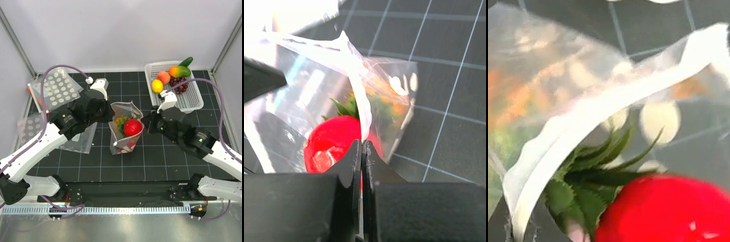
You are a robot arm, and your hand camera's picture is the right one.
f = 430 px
Which has the lower depth value, point (646, 41) or point (526, 216)? Answer in a sentence.
Comparing point (646, 41) with point (526, 216), the nearer to the camera is point (526, 216).

How far off is point (583, 4) from whoever took this picture? Answer in a sentence.
Along the camera's viewing axis, point (583, 4) is 47.2 centimetres out.

Is point (648, 231) more in the foreground than point (510, 232)?
No.

At what distance from the camera does point (691, 240) appear? Answer in a sentence.
The depth at point (691, 240) is 18.6 centimetres.

How much distance separates the camera from point (618, 214)? Answer in a sentence.
The range from the camera to point (618, 214) is 19.6 centimetres.

distance point (618, 214) and point (691, 240)
Answer in a sentence.
Going straight from point (618, 214) to point (691, 240) covers 3.3 centimetres.

How far from point (526, 216) is point (648, 231)? Answer in a sentence.
The real-world distance between point (648, 231) and point (526, 216) is approximately 8.9 centimetres.

